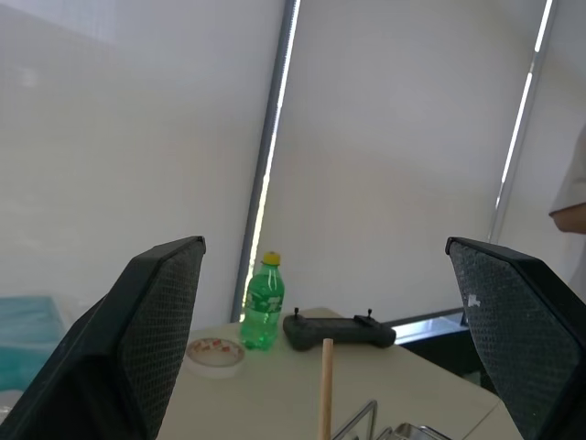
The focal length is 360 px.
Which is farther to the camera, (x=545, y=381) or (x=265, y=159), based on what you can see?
(x=265, y=159)

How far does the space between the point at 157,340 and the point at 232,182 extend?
31.55 inches

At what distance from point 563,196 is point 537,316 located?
1.111 meters

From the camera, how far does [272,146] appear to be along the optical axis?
2.905 ft

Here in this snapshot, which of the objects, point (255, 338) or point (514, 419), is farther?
point (255, 338)

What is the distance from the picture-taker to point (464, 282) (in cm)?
9.5

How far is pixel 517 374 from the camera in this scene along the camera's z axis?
0.072m

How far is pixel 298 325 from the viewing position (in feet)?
2.181

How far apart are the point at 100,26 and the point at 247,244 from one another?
1.801ft

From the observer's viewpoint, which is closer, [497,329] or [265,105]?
[497,329]

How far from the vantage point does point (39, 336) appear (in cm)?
37.1

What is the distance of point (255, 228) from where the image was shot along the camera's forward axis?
932 millimetres

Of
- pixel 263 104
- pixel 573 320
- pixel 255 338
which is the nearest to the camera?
pixel 573 320

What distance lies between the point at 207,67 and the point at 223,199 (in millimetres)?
290

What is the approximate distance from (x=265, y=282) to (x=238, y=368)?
0.472ft

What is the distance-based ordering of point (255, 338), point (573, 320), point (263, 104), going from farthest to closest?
point (263, 104), point (255, 338), point (573, 320)

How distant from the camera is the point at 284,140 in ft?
2.996

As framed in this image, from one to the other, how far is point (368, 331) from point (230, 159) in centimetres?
48.3

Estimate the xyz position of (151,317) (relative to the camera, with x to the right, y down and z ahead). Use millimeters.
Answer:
(-27, 19, 69)

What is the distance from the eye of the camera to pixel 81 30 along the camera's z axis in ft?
1.944

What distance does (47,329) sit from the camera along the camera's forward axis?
1.278ft

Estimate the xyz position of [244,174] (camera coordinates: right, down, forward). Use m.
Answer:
(-0.115, -0.111, 0.870)

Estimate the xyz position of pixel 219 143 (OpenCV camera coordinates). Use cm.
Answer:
(-16.5, -17.5, 81.2)
